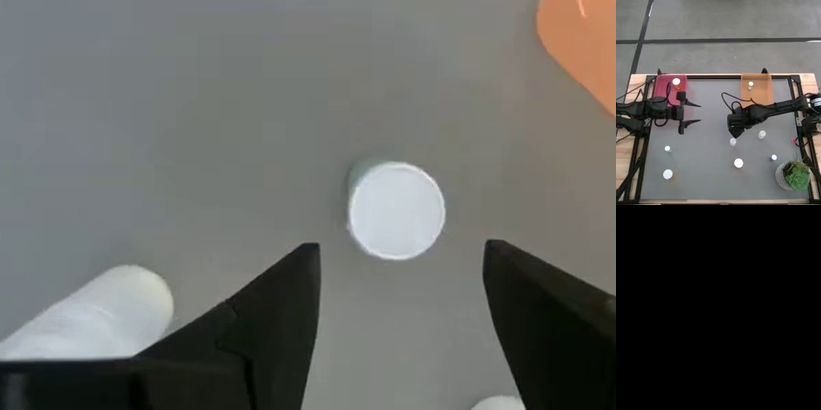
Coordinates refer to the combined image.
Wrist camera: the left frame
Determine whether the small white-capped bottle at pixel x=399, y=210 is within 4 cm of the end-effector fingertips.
yes
